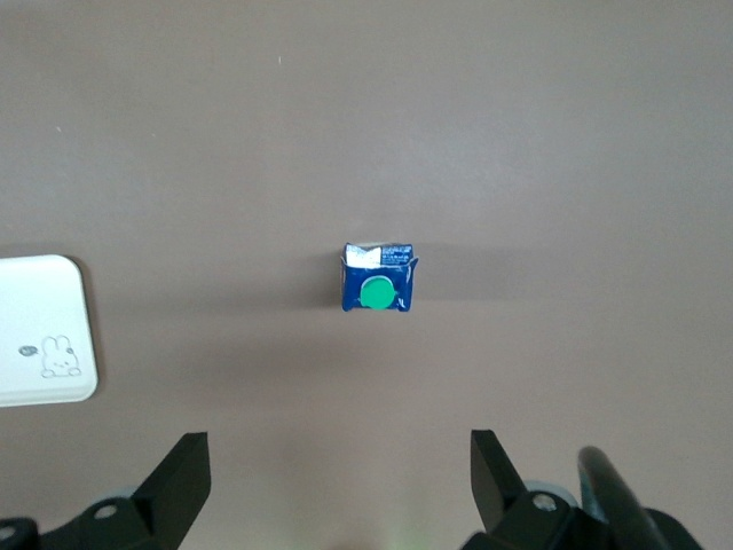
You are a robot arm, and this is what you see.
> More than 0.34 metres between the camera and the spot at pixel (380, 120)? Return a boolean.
true
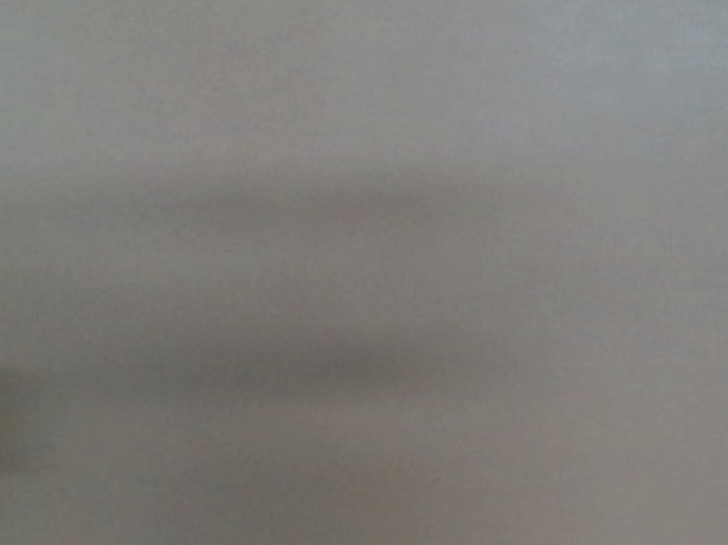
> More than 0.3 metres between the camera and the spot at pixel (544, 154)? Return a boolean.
true
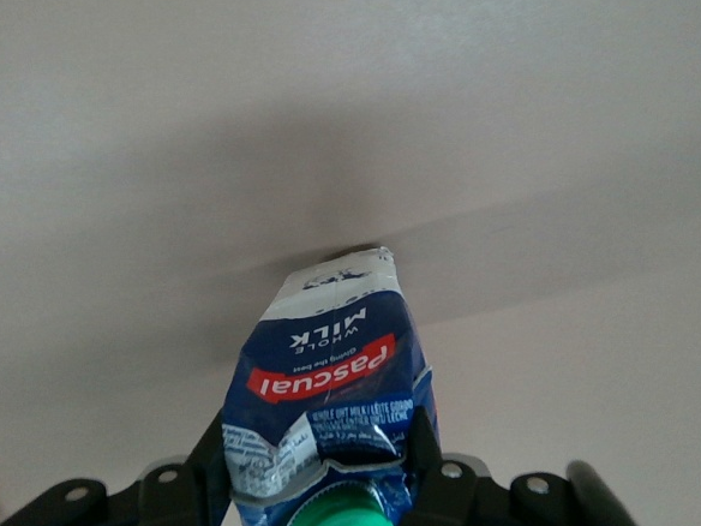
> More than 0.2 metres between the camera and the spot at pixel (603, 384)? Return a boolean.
true
